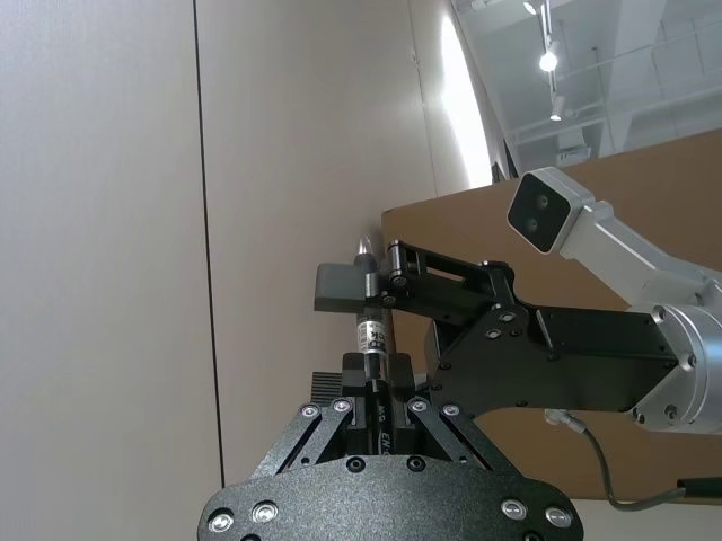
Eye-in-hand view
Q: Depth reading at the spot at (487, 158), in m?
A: 2.434
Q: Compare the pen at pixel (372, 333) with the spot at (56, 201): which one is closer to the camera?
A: pen at pixel (372, 333)
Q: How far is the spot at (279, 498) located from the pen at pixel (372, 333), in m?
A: 0.072
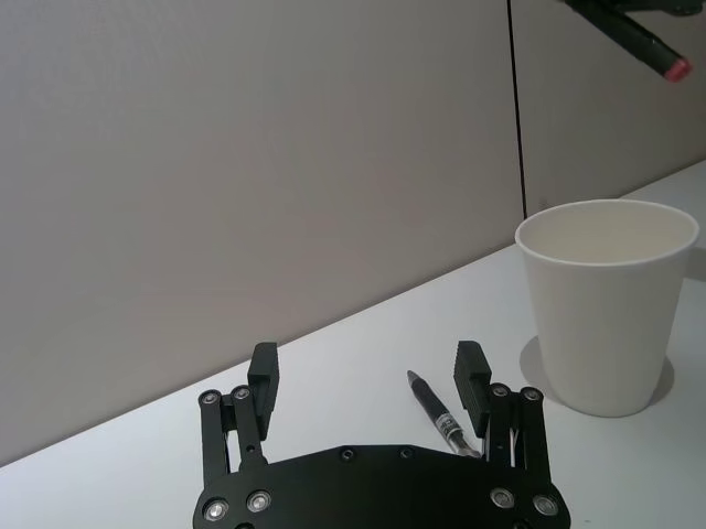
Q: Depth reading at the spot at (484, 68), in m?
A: 0.415
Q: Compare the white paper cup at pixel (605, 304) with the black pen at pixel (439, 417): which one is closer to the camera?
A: white paper cup
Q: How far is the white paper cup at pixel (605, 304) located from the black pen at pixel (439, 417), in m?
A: 0.122
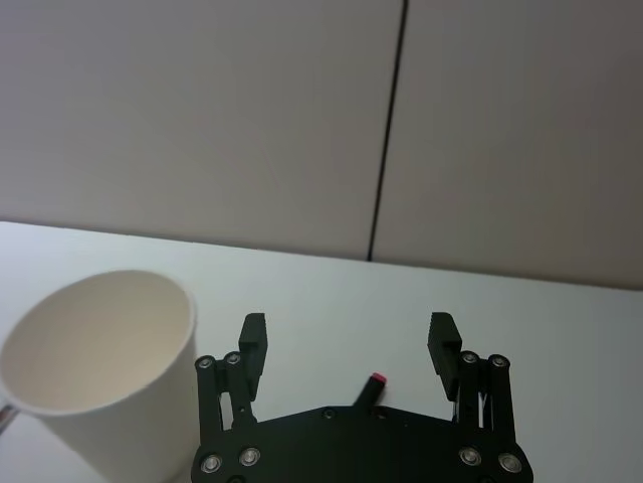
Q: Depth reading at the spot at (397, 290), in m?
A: 0.383
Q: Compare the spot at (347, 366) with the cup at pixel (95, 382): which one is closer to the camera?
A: cup at pixel (95, 382)
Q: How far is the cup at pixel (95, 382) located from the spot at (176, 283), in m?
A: 0.078
